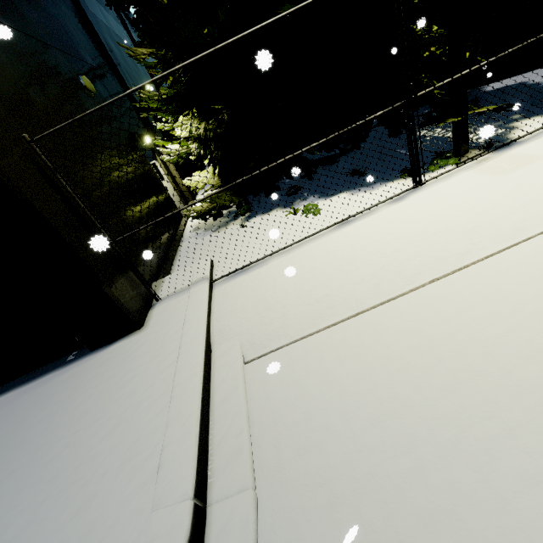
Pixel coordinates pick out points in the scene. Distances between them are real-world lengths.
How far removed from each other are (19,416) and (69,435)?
1433mm

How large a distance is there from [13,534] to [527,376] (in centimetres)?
440

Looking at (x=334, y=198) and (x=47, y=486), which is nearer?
(x=47, y=486)

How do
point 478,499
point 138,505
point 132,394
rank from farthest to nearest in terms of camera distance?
point 132,394 > point 138,505 > point 478,499

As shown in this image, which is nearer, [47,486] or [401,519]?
[401,519]

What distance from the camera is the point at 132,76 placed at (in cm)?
1238

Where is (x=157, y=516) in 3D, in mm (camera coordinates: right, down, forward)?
(-830, 1780, 1975)

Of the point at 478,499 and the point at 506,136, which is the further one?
the point at 506,136

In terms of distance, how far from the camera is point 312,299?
3.57 metres

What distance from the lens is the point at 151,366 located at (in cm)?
347

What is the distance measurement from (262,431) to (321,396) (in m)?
0.63

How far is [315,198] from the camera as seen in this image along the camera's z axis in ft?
21.2

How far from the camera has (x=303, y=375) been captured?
2.79 m

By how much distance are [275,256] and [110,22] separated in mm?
16080

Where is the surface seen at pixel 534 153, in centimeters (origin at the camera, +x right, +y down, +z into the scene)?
(414, -187, 429)

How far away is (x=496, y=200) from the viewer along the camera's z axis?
3.66m

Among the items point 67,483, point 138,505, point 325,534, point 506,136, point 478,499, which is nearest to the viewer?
point 478,499

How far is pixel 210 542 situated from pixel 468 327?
2703mm

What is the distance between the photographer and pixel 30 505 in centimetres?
251

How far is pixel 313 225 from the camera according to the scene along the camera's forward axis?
532 centimetres

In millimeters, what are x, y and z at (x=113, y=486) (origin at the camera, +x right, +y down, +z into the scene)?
(-1359, 1847, 2332)

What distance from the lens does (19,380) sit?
4602 millimetres

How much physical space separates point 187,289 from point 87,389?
2.00m
